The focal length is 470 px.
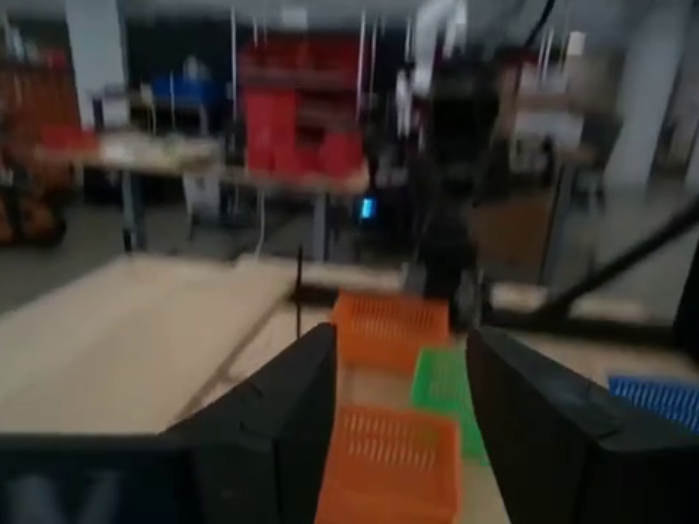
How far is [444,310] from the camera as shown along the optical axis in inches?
25.36

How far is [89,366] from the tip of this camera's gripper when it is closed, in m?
0.29

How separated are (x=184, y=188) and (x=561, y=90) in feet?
9.45

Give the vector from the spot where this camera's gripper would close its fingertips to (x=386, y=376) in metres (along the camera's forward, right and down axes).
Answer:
(0.471, 0.032, 0.121)

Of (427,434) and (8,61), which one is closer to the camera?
(427,434)

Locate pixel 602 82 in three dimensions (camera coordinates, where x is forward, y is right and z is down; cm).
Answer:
(359.8, 197.2, -140.2)

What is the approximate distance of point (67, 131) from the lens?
279.4 cm

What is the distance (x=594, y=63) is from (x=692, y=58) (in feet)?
2.31

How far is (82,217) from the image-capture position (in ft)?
13.18

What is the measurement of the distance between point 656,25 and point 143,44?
13.382ft

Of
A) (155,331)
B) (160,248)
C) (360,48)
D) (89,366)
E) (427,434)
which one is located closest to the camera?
(89,366)

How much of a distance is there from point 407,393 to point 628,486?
51.1 centimetres

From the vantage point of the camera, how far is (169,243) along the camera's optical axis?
3.31 m

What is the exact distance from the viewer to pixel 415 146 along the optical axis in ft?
1.52

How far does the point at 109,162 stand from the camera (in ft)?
8.16

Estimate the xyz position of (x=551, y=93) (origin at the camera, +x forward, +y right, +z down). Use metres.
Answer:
(2.182, 0.949, -0.790)

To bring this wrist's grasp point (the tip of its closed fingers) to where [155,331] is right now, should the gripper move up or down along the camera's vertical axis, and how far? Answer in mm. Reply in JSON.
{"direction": "down", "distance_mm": 34}

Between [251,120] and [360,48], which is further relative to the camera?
[360,48]

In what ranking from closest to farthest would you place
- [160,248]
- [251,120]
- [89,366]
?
[89,366]
[251,120]
[160,248]

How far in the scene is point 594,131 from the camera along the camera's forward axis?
7.439 ft

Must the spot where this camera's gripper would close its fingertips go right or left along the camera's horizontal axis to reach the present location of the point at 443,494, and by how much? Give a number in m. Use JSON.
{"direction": "right", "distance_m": 0.063}

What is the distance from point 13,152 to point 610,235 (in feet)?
15.46

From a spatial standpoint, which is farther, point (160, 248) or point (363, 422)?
point (160, 248)

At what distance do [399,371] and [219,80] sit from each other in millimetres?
3753

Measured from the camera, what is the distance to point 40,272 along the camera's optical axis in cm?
295.9

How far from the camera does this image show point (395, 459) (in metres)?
0.44

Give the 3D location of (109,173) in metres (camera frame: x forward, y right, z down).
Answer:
(3.915, -1.951, -0.717)
